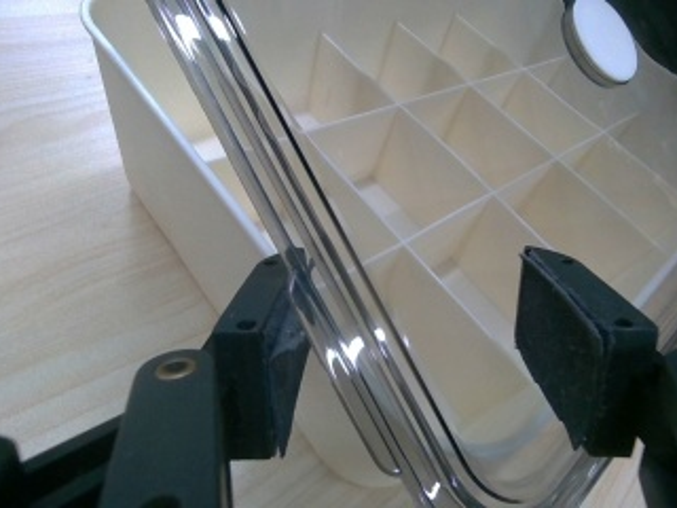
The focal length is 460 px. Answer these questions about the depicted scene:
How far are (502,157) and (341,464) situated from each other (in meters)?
0.178

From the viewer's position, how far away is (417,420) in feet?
0.253

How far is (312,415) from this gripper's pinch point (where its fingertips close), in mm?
59

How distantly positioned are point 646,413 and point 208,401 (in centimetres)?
6.5

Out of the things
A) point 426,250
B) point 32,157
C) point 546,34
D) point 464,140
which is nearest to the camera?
point 426,250

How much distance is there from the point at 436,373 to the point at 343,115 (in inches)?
5.54

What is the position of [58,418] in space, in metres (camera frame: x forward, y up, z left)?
(0.154, -0.053, 0.090)

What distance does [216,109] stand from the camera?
9.2 centimetres

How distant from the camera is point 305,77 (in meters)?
0.248

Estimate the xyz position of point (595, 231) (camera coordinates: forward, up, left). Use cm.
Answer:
(22.2, 1.1, -12.9)

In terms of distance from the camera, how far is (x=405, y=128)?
0.219 m

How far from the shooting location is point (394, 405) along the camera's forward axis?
3.09 inches

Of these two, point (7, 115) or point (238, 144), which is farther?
point (7, 115)

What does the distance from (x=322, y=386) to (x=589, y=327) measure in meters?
0.064

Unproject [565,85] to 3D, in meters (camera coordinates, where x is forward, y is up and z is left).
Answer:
(0.291, 0.111, -0.149)

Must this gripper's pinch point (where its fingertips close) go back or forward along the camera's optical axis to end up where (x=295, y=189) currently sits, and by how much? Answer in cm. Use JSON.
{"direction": "back", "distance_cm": 2.4}

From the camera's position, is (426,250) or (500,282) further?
(500,282)

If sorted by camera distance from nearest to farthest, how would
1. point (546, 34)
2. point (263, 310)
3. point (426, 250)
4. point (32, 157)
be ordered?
point (263, 310)
point (426, 250)
point (32, 157)
point (546, 34)

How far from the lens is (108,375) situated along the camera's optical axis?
165 mm

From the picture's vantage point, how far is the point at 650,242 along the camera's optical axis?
0.656 feet

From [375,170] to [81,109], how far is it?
14.9cm

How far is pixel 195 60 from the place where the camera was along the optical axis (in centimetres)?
9.3

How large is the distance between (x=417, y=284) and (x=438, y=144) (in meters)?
0.076

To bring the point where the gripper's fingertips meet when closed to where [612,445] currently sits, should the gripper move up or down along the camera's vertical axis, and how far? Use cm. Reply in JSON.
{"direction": "down", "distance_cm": 2.4}

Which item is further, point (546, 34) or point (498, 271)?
point (546, 34)

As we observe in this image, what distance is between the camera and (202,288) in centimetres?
18.9

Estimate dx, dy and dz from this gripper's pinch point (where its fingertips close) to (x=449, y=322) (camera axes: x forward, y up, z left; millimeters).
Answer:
(51, -17, -23)
